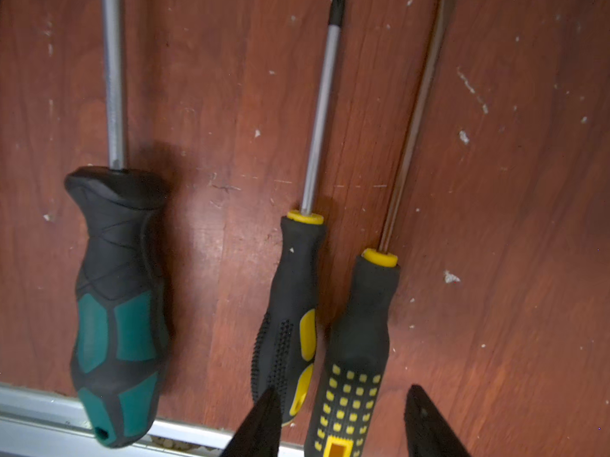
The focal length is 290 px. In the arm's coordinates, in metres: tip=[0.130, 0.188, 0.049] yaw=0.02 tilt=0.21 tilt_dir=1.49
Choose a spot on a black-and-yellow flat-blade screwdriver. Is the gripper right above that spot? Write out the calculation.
Black-and-yellow flat-blade screwdriver: pixel (358, 345)
Going straight down, the gripper lands at: (349, 366)
Offset right in the image ≈ 0.003 m
Offset up in the image ≈ 0.008 m
Image right, in the arm's axes = (cos(yaw), sin(yaw)) = (cos(0.02), sin(0.02)) = (1.000, 0.020)
Image up, in the arm's axes = (-sin(yaw), cos(yaw)) = (-0.020, 1.000)
Move = offset right × image right + offset up × image up = 0.003 × (1.000, 0.020) + 0.008 × (-0.020, 1.000) = (0.003, 0.008) m
Goal = tip + move = (0.130, 0.188) + (0.003, 0.008) = (0.133, 0.196) m
Length of the move = √(0.003² + 0.008²) = 0.009 m
Lined up (within 0.02 m)? 0.009 < 0.02, so yes
